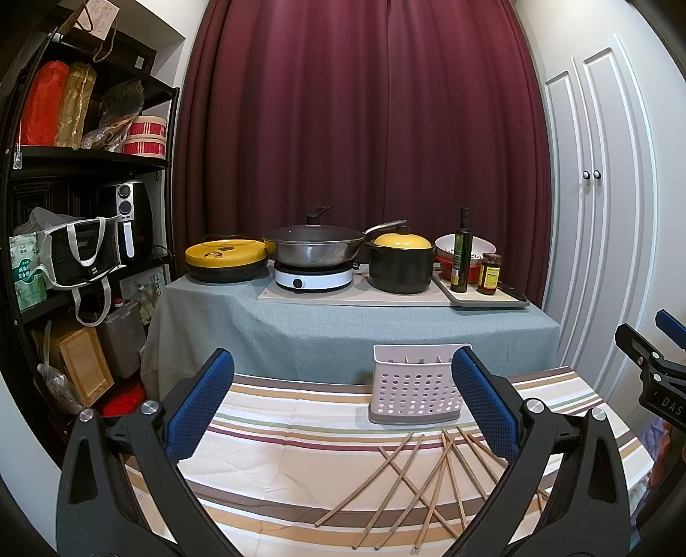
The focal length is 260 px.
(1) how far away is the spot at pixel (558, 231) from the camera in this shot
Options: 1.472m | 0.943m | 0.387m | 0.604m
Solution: 0.943m
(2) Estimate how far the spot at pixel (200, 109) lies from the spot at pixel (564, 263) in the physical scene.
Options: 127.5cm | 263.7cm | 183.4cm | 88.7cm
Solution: 183.4cm
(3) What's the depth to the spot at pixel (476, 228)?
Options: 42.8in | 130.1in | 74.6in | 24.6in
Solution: 42.8in
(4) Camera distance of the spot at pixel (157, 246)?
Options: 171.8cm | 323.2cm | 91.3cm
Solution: 91.3cm
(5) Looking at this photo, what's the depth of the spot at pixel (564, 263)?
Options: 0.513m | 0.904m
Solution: 0.904m
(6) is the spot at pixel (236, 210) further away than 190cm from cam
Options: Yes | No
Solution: No
